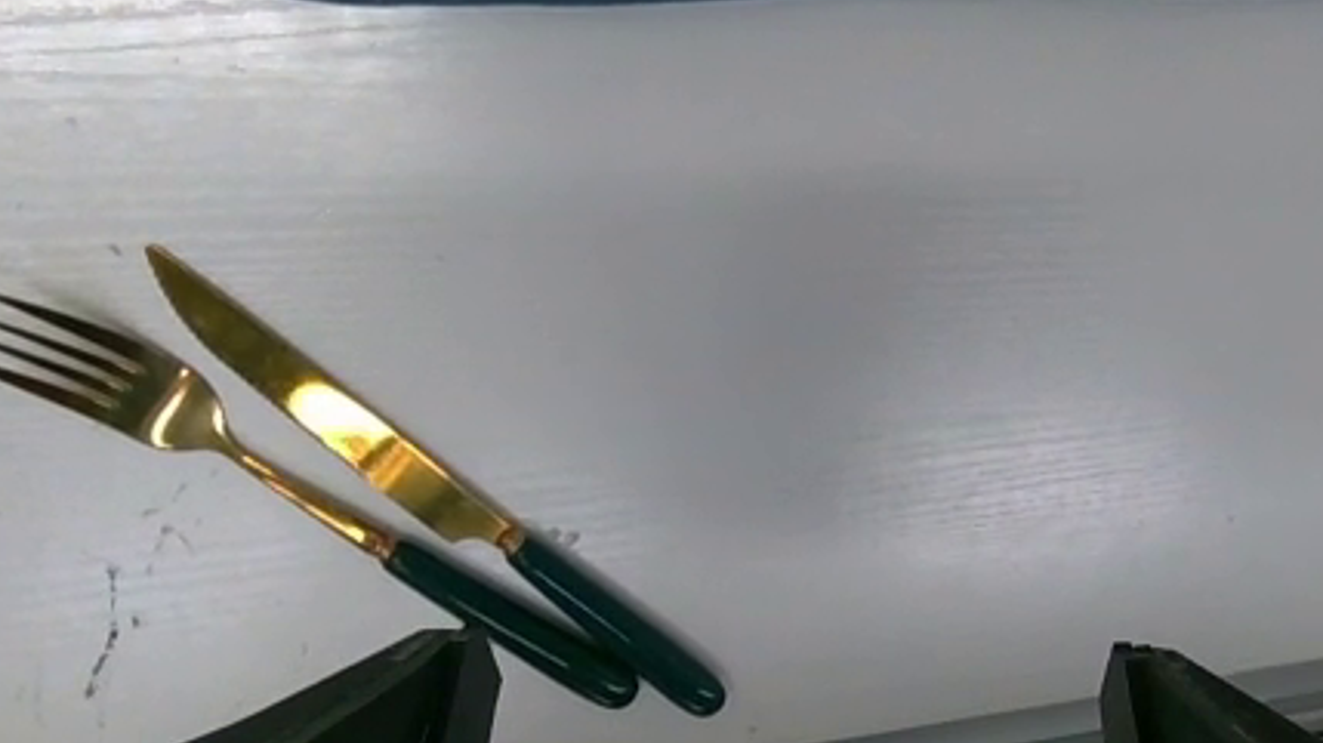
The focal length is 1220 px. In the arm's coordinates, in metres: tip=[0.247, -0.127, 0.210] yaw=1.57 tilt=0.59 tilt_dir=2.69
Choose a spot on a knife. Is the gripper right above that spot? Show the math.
Knife: pixel (396, 463)
Where the gripper would land: (615, 344)
Gap right in the picture ≈ -0.060 m
Gap up in the picture ≈ -0.029 m
Picture right, in the arm's axes = (cos(yaw), sin(yaw)) = (cos(1.57), sin(1.57)) = (0.001, 1.000)
Picture up, in the arm's axes = (-sin(yaw), cos(yaw)) = (-1.000, 0.001)
Move = gap right * picture right + gap up * picture up = -0.060 * (0.001, 1.000) + (-0.029) * (-1.000, 0.001) = (0.029, -0.060) m
Target = tip + move = (0.247, -0.127) + (0.029, -0.060) = (0.276, -0.187) m
Length of the move = sqrt(0.029^2 + (-0.060)^2) = 0.067 m
Lined up (within 0.02 m)? 0.067 >= 0.02, so no
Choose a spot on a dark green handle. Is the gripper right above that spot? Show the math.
Dark green handle: pixel (568, 658)
Where the gripper would land: (615, 344)
Gap right in the picture ≈ -0.019 m
Gap up in the picture ≈ -0.090 m
Picture right, in the arm's axes = (cos(yaw), sin(yaw)) = (cos(1.57), sin(1.57)) = (0.001, 1.000)
Picture up, in the arm's axes = (-sin(yaw), cos(yaw)) = (-1.000, 0.001)
Move = gap right * picture right + gap up * picture up = -0.019 * (0.001, 1.000) + (-0.090) * (-1.000, 0.001) = (0.090, -0.019) m
Target = tip + move = (0.247, -0.127) + (0.090, -0.019) = (0.337, -0.146) m
Length of the move = sqrt(0.090^2 + (-0.019)^2) = 0.092 m
Lined up (within 0.02 m)? 0.092 >= 0.02, so no
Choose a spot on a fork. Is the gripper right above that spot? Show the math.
Fork: pixel (115, 380)
Where the gripper would land: (615, 344)
Gap right in the picture ≈ -0.123 m
Gap up in the picture ≈ -0.001 m
Picture right, in the arm's axes = (cos(yaw), sin(yaw)) = (cos(1.57), sin(1.57)) = (0.001, 1.000)
Picture up, in the arm's axes = (-sin(yaw), cos(yaw)) = (-1.000, 0.001)
Move = gap right * picture right + gap up * picture up = -0.123 * (0.001, 1.000) + (-0.001) * (-1.000, 0.001) = (0.001, -0.123) m
Target = tip + move = (0.247, -0.127) + (0.001, -0.123) = (0.248, -0.250) m
Length of the move = sqrt(0.001^2 + (-0.123)^2) = 0.123 m
Lined up (within 0.02 m)? 0.123 >= 0.02, so no
